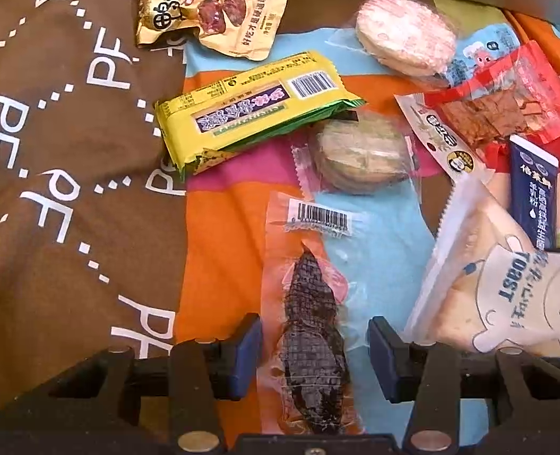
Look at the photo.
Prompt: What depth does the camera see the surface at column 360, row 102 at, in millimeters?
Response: Around 213 mm.

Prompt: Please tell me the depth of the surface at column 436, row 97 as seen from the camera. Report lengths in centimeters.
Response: It's about 25.0 cm away.

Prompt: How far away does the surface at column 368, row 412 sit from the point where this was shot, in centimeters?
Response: Looks like 14.1 cm.

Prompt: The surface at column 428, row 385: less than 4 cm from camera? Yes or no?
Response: no

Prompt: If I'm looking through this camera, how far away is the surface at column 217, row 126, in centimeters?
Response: The surface at column 217, row 126 sits about 20.4 cm away.

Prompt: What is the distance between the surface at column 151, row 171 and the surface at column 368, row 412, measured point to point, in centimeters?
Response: Just about 15.7 cm.

